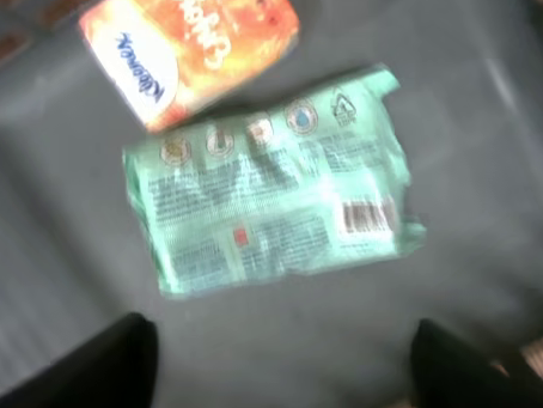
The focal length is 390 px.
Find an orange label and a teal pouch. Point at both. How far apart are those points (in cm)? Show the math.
Orange label: pixel (185, 37), depth ~ 15.3 cm
Teal pouch: pixel (268, 189), depth ~ 16.6 cm
Gap across the image ~ 6.8 cm
Depth gap = 16.6 - 15.3 = 1.3 cm
Straight-line distance = sqrt(gap across the image**2 + depth gap**2) = sqrt(6.8**2 + 1.3**2) = 6.9 cm
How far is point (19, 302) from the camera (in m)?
0.208
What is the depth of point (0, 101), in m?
0.183
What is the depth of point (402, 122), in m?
0.179
